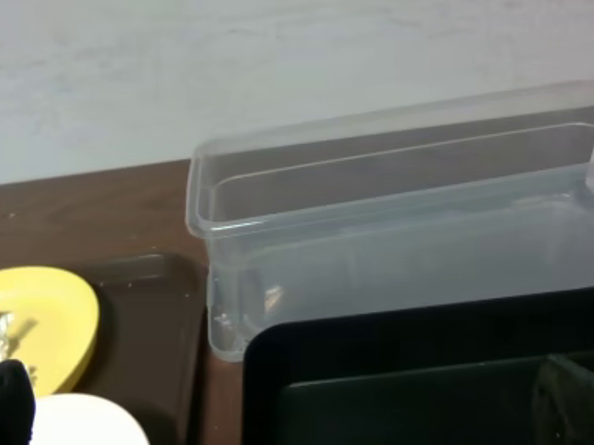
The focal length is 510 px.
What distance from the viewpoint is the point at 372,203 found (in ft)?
0.905

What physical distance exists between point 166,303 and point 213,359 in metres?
0.074

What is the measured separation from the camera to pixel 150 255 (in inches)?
16.67

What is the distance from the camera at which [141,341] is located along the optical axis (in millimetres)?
351

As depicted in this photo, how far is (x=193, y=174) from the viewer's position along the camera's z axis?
1.101 feet

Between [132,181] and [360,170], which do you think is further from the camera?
[132,181]

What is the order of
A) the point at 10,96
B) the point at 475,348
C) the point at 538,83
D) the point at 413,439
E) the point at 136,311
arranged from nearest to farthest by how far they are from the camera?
the point at 413,439
the point at 475,348
the point at 136,311
the point at 10,96
the point at 538,83

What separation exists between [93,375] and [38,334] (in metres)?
0.066

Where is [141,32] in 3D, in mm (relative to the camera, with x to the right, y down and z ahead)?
(-168, -206, 536)

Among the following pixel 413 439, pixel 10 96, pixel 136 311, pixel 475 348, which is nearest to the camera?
pixel 413 439

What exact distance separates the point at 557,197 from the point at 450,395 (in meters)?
0.131

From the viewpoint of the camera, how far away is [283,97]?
23.06 inches

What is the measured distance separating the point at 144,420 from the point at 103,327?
0.323 feet

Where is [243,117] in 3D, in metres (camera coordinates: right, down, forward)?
(-0.064, -0.123, 0.594)

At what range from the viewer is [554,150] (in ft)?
1.349

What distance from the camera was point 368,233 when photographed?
0.291 meters

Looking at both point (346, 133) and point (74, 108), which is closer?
point (346, 133)

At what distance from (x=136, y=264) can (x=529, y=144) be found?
1.089 feet

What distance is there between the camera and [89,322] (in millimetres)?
350

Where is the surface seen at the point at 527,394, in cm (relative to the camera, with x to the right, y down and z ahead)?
(12.6, 9.5, 28.5)

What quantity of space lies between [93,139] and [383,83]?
348mm

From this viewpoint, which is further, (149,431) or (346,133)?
(346,133)

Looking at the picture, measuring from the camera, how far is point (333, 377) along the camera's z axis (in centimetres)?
30.6
